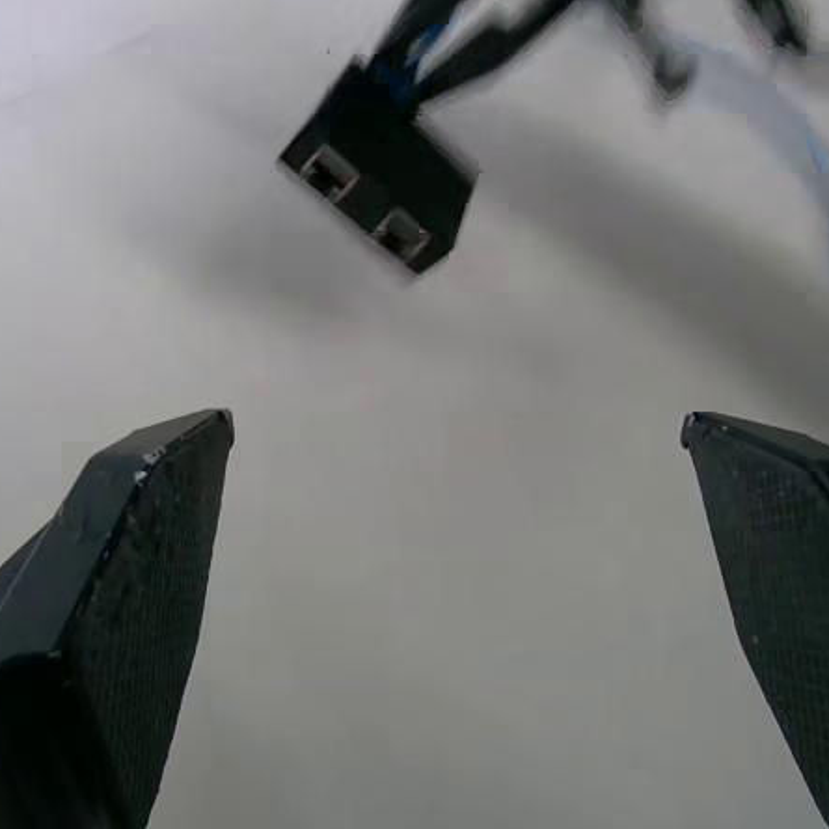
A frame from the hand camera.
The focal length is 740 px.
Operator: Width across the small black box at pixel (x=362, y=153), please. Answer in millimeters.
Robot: 53 millimetres.
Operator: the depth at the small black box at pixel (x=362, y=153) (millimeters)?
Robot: 210 millimetres.
